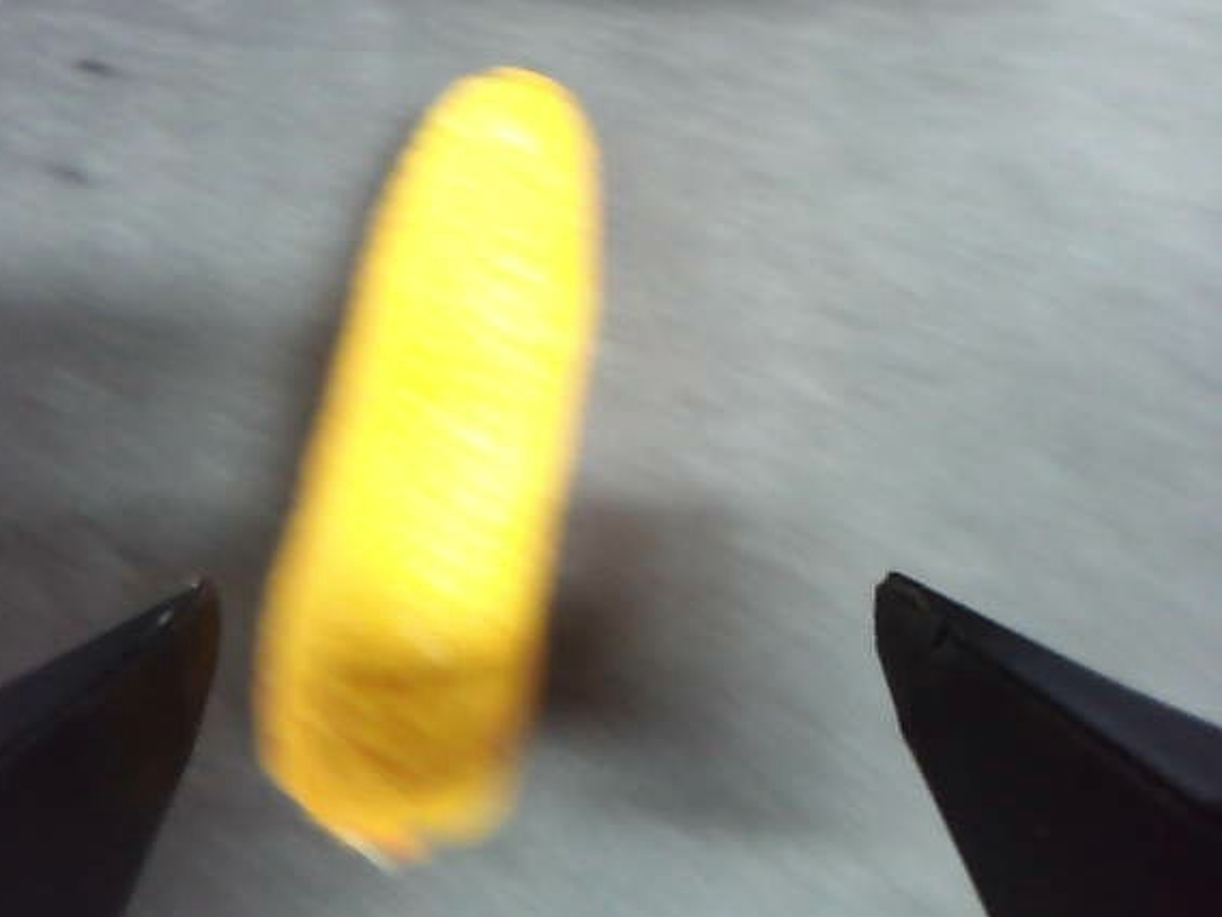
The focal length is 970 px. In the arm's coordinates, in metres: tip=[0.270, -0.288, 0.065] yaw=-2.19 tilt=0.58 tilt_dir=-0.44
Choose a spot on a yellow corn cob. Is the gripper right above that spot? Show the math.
Yellow corn cob: pixel (409, 585)
Going straight down, the gripper lands at: (584, 613)
Offset right in the picture ≈ -0.024 m
Offset up in the picture ≈ 0.004 m
Picture right, in the arm's axes = (cos(yaw), sin(yaw)) = (cos(-2.19), sin(-2.19)) = (-0.580, -0.814)
Picture up, in the arm's axes = (-sin(yaw), cos(yaw)) = (0.814, -0.580)
Move = offset right · picture right + offset up · picture up = -0.024 · (-0.580, -0.814) + 0.004 · (0.814, -0.580) = (0.017, 0.017) m
Target = tip + move = (0.270, -0.288) + (0.017, 0.017) = (0.287, -0.271) m
Length of the move = √(0.017² + 0.017²) = 0.024 m
Lined up (within 0.02 m)? 0.024 ≥ 0.02, so no
